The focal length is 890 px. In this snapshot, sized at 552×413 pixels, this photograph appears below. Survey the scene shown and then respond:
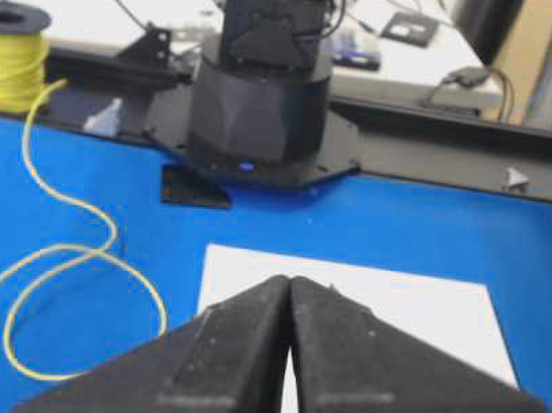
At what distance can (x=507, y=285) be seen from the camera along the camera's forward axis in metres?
0.703

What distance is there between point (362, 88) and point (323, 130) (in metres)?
0.358

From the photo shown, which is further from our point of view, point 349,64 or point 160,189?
point 349,64

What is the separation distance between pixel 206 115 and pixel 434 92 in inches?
18.89

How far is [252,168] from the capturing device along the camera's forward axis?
0.738m

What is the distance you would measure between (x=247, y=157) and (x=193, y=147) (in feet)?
0.152

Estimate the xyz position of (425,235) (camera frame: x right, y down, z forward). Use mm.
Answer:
(127, 25, 752)

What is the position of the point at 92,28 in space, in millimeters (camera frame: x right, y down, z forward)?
(-221, -215, 1096)

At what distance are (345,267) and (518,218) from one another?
0.213 meters

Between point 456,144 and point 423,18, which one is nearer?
point 456,144

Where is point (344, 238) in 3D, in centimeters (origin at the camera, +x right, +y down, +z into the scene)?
(5.6, 2.6, 72.5)

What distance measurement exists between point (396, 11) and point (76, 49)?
60.5 centimetres

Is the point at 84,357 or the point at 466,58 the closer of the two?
the point at 84,357

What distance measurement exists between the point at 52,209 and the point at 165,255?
0.328 feet

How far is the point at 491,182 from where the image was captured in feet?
2.883

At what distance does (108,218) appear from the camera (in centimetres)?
68.9

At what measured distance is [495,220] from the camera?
79.7 centimetres

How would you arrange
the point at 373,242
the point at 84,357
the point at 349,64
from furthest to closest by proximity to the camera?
the point at 349,64 → the point at 373,242 → the point at 84,357

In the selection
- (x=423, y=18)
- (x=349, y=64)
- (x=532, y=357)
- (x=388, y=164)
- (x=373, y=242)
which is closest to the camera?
(x=532, y=357)

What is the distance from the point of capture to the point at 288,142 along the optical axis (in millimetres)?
740

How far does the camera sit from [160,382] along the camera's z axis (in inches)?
3.44

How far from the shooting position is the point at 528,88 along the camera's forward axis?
243.9 centimetres

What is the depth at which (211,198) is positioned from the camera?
0.736m
